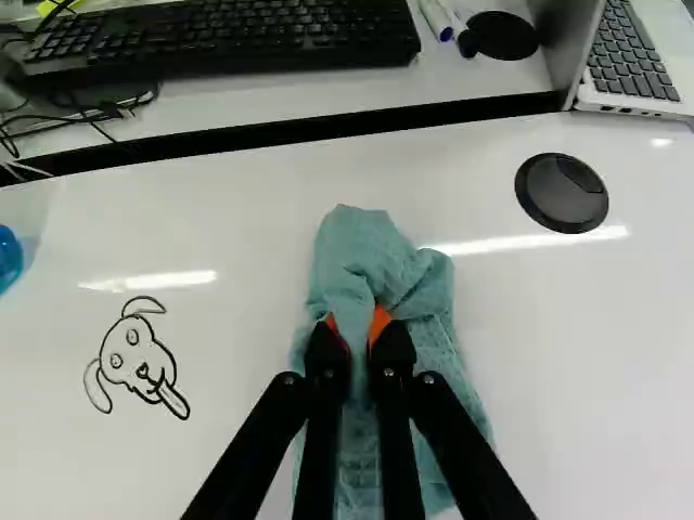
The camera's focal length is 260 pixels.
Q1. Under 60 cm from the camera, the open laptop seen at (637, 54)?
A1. yes

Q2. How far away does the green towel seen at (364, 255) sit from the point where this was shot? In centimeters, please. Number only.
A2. 16.4

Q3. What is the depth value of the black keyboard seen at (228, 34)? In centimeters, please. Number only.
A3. 26.7

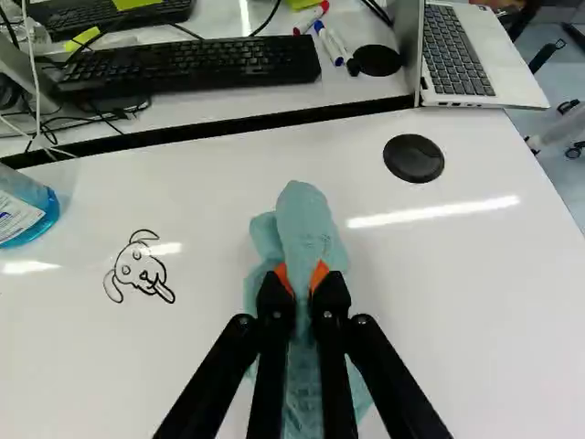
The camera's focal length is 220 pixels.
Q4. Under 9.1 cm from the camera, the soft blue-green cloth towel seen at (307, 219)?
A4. no

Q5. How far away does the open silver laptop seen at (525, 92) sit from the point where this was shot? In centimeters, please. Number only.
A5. 35.6

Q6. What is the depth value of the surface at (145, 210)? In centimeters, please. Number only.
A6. 30.0

